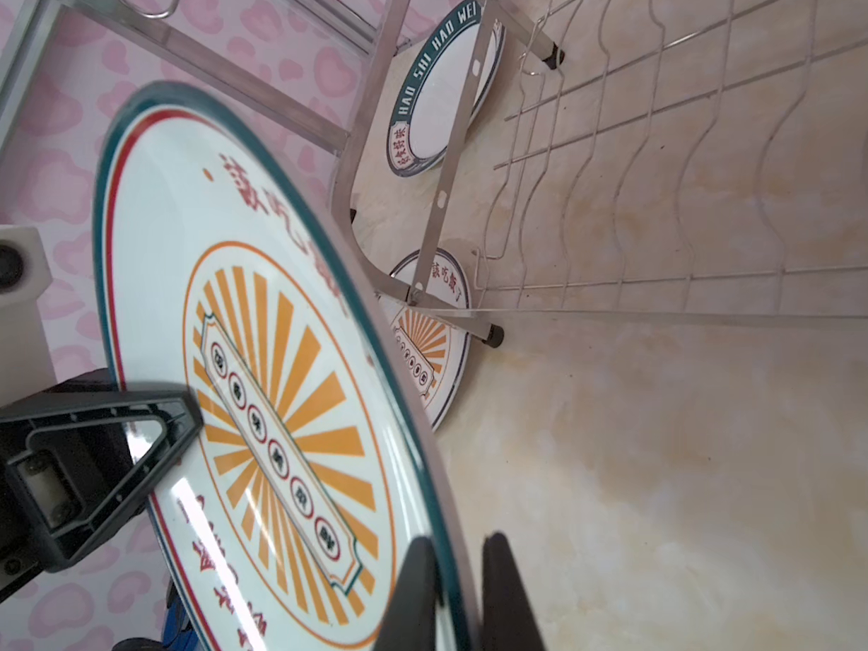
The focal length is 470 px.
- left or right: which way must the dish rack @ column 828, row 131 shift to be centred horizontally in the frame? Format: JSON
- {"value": "left"}
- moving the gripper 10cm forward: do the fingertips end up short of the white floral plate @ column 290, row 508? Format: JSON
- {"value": false}
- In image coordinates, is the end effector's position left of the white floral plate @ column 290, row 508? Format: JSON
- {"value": false}
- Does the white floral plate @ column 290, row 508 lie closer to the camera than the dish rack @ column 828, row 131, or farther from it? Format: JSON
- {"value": "closer"}
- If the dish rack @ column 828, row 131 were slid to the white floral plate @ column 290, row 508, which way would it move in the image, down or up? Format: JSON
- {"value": "down"}
